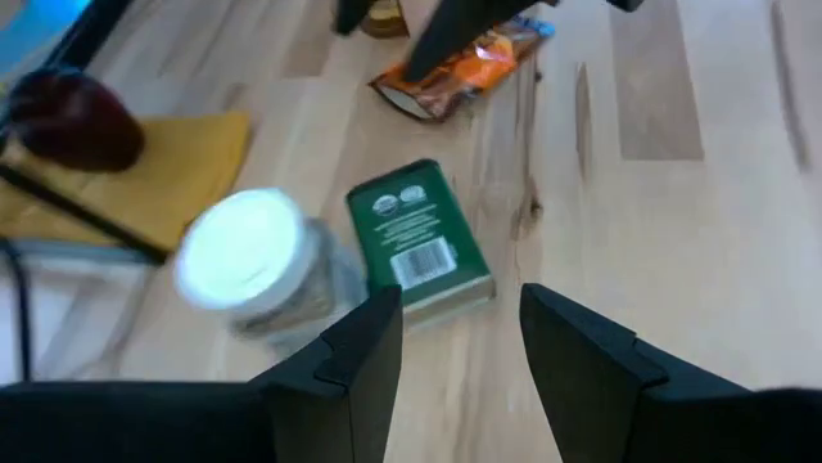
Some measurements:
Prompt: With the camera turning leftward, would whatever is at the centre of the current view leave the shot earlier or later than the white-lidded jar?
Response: earlier

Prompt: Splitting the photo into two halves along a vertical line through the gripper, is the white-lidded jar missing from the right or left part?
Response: right

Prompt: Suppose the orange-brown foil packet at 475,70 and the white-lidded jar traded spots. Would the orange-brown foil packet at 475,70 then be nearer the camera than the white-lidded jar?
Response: yes

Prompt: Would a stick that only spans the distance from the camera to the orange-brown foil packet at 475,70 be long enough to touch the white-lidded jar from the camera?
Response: yes

